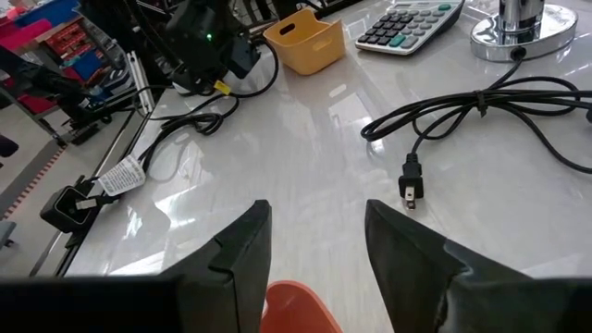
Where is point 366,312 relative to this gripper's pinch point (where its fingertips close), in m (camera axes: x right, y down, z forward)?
(0.038, 0.082, 0.099)

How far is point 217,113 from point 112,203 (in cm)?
20.9

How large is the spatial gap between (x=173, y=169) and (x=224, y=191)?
0.128 meters

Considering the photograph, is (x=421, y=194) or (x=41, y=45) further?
(x=41, y=45)

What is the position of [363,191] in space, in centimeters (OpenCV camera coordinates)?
(6.4, 2.4, 28.5)

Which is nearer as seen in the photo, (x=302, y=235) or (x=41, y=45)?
(x=302, y=235)

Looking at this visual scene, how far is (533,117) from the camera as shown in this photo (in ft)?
0.890

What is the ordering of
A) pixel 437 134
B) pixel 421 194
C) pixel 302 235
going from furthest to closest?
pixel 437 134 → pixel 302 235 → pixel 421 194

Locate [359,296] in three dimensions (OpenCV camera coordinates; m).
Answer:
(0.046, 0.094, 0.218)

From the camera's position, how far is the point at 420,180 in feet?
0.795

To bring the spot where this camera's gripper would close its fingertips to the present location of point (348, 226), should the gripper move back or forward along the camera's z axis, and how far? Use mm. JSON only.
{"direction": "forward", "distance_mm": 155}

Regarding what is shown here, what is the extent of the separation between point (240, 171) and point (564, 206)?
30.9 centimetres

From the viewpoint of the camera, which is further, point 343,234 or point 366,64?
point 366,64

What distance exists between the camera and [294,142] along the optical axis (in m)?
0.383

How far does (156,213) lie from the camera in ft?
1.273

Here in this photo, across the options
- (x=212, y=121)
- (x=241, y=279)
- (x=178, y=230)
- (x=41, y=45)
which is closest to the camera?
(x=241, y=279)

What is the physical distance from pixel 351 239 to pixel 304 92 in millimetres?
275

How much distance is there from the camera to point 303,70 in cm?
49.4

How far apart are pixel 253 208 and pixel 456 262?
2.26 inches

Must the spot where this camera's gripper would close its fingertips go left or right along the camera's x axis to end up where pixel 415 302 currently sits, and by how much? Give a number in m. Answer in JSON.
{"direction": "right", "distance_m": 0.019}

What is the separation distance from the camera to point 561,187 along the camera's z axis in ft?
0.719

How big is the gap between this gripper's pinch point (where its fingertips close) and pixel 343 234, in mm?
159

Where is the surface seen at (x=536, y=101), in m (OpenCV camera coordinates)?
(0.216, -0.058, 0.269)

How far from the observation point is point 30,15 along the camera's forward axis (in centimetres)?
283.7

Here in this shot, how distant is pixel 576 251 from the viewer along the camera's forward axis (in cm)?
18.8

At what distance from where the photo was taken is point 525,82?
0.305 meters

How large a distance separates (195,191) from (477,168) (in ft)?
1.030
